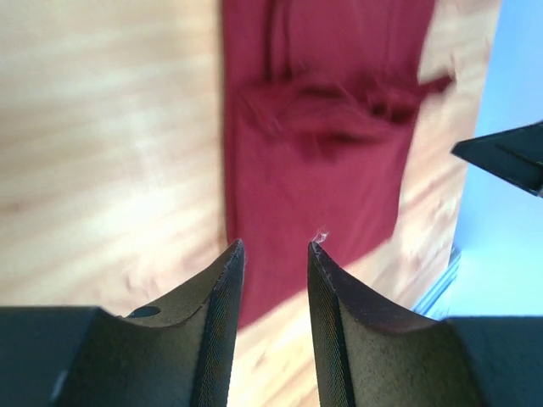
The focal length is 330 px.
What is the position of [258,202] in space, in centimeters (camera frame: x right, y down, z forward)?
(-1.4, -0.3, 25.4)

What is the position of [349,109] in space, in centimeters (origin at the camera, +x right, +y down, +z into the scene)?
(5.9, -7.8, 26.8)

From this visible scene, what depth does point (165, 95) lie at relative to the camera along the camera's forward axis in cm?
19.0

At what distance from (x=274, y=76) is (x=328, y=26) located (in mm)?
66

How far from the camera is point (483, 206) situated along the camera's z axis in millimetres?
668

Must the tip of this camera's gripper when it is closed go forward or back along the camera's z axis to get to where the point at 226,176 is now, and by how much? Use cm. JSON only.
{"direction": "forward", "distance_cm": 8.4}

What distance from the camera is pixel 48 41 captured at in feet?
0.48

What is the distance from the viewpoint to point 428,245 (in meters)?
0.58

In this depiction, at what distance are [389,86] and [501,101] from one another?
0.37m

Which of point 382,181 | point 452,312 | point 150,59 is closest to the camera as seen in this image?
point 150,59

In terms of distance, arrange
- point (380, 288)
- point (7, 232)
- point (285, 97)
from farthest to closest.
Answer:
1. point (380, 288)
2. point (285, 97)
3. point (7, 232)

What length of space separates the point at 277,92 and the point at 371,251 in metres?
0.25

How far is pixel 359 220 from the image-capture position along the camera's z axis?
35.8 centimetres

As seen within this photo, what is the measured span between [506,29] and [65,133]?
626 millimetres

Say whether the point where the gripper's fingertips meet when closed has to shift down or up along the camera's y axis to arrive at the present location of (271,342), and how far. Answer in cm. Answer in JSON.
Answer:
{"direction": "down", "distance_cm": 12.1}

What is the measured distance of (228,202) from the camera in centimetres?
23.9

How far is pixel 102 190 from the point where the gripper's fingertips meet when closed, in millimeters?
105

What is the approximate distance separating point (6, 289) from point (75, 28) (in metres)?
0.13

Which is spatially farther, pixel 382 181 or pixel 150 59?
pixel 382 181

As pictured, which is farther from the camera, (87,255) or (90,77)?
(87,255)

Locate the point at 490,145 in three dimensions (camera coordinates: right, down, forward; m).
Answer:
(0.194, -0.055, 0.297)

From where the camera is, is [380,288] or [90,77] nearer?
[90,77]

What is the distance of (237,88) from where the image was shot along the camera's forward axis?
0.21 metres

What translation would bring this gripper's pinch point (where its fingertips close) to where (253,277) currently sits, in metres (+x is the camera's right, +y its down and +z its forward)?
(-0.019, 0.039, 0.126)

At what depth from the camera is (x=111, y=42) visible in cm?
16.3

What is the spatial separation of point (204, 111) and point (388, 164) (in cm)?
21.9

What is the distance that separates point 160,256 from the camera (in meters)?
0.22
